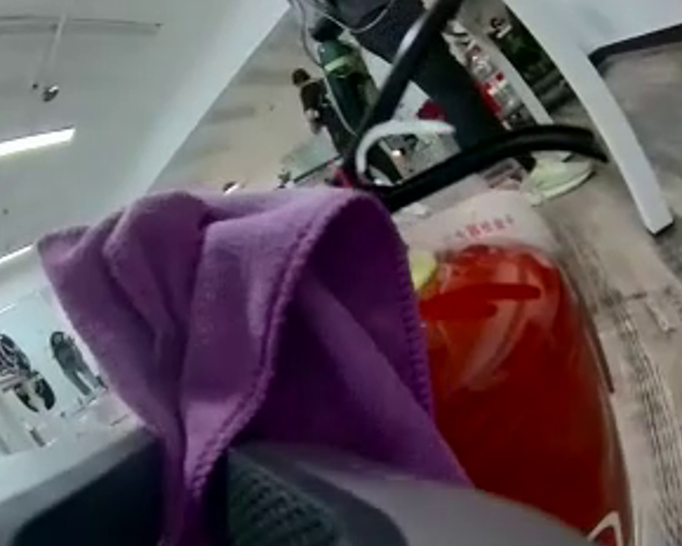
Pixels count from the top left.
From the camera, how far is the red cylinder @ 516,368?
12.3 cm
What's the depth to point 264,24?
319.6 cm
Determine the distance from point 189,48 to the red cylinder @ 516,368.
465.8 cm
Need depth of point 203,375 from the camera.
9.0 cm
